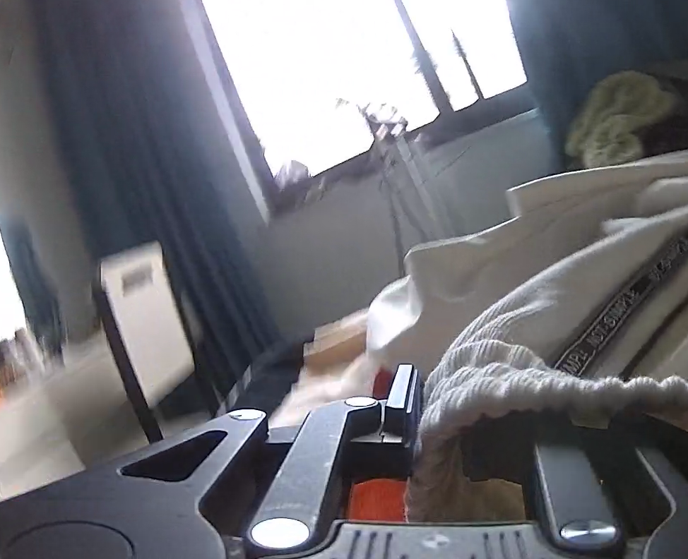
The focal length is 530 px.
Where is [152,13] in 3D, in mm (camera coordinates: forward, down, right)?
(1805, -1021, -795)

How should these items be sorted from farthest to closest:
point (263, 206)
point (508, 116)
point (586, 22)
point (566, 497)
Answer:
point (263, 206)
point (508, 116)
point (586, 22)
point (566, 497)

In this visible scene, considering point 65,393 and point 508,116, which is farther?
point 508,116

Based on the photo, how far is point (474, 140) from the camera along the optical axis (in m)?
1.710

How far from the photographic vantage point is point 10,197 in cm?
177.5

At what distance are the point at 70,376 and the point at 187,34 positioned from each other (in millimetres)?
1354

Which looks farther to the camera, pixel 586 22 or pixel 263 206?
pixel 263 206

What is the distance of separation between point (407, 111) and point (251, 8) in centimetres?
79.3

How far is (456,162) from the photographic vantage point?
174.0 cm

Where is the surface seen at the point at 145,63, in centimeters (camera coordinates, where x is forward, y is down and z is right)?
(183.5, -81.1, -80.1)

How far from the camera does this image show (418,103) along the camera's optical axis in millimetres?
1885

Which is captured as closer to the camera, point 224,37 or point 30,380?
point 30,380

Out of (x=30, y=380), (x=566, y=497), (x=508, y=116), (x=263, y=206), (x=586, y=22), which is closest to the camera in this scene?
(x=566, y=497)

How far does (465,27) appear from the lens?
69.34 inches

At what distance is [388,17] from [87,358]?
5.161 ft

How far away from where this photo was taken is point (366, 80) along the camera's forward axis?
191.3 centimetres

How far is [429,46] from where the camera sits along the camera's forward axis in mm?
1819

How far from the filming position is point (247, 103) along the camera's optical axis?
79.62 inches

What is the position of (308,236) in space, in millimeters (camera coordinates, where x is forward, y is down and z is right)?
(1934, -157, -132)

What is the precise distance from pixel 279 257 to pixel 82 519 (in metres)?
1.923

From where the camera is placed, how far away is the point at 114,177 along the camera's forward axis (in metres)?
1.948

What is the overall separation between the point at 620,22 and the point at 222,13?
1544 millimetres

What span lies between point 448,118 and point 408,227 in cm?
44.7
